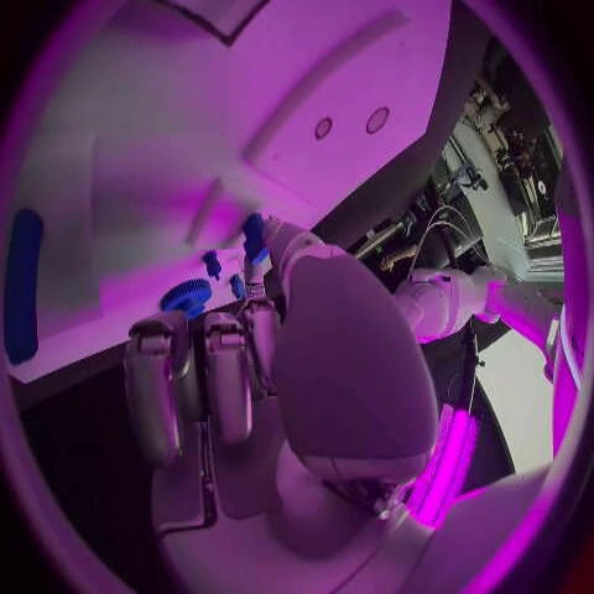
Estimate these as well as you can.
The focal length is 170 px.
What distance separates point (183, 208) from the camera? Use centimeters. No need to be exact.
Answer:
~8 centimeters.
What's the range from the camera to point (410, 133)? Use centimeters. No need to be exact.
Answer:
~12 centimeters.
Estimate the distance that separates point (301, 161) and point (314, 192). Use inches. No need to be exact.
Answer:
~2 inches.
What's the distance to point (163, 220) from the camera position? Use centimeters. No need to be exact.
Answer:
~8 centimeters.
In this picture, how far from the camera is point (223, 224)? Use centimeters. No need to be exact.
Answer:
~11 centimeters.
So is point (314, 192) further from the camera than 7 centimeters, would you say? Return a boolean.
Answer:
True
